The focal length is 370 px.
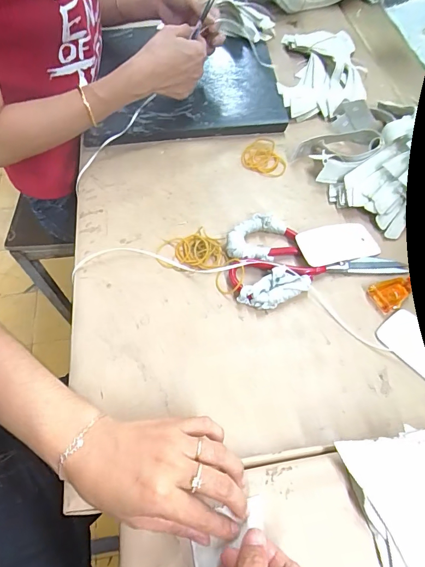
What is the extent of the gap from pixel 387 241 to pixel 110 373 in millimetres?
372

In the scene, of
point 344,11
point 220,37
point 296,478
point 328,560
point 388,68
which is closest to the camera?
point 328,560

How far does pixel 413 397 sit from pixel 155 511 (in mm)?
276

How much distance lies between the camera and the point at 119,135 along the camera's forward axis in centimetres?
55.6

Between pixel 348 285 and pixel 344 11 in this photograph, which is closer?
pixel 348 285

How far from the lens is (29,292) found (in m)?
1.286

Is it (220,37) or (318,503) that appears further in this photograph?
(220,37)

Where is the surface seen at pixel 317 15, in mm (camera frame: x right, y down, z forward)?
(214, -548, 763)

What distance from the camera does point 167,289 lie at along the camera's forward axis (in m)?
0.446

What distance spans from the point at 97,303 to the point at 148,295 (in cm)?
6.0

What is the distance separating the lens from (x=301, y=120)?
0.593 metres

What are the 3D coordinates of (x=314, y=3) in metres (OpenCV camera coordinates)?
(0.209, -0.575, 0.768)

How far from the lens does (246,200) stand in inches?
20.06

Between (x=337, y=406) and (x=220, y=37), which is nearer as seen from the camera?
(x=337, y=406)

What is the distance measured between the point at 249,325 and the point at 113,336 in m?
0.154

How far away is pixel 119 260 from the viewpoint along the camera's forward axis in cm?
46.7

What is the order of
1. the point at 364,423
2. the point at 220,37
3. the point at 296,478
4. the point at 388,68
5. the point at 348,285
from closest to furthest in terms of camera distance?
1. the point at 296,478
2. the point at 364,423
3. the point at 348,285
4. the point at 220,37
5. the point at 388,68

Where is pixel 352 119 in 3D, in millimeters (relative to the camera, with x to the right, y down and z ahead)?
(210, -245, 560)

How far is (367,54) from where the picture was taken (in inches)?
27.37

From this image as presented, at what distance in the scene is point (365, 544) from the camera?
0.291m

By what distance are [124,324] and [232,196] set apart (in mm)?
229

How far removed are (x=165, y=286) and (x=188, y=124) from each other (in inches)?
10.74

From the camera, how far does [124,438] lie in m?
0.293
